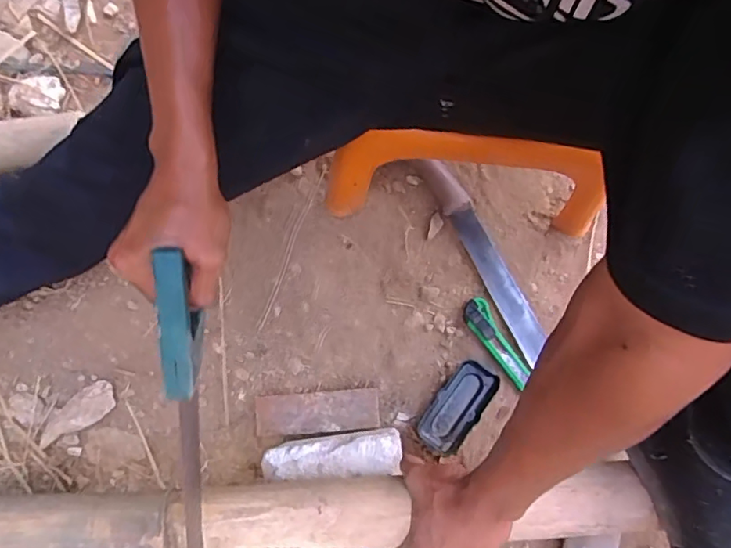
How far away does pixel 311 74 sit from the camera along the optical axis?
46.4cm

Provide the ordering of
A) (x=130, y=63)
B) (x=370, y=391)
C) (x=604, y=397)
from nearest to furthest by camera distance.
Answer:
(x=604, y=397) < (x=130, y=63) < (x=370, y=391)

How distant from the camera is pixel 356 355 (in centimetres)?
66.9

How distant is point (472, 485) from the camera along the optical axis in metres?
0.419

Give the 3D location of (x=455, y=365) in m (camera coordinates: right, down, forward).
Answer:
(0.106, 0.109, 0.651)

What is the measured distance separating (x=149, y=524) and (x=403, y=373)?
1.019 feet

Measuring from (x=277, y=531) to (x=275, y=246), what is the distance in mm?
335

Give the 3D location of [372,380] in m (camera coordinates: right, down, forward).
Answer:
(0.008, 0.127, 0.654)

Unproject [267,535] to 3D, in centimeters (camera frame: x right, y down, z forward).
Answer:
(-8.5, 22.6, 47.5)

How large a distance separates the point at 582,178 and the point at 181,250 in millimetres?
388

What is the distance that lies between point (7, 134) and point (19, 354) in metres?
0.260

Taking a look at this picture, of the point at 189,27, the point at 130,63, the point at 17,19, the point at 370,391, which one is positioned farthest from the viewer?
the point at 17,19

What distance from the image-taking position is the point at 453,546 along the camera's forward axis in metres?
0.452

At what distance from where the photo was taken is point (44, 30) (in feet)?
2.417

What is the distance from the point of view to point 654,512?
48.5 centimetres

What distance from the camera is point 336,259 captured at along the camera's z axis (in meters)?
0.681

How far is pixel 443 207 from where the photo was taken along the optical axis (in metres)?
0.680

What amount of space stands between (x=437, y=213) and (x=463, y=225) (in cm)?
3.5

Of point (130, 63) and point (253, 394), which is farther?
point (253, 394)

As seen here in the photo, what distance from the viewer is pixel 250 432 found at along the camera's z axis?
0.645 metres

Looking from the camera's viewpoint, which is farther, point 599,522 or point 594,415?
point 599,522

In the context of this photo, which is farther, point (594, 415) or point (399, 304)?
point (399, 304)

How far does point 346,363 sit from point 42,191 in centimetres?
36.7
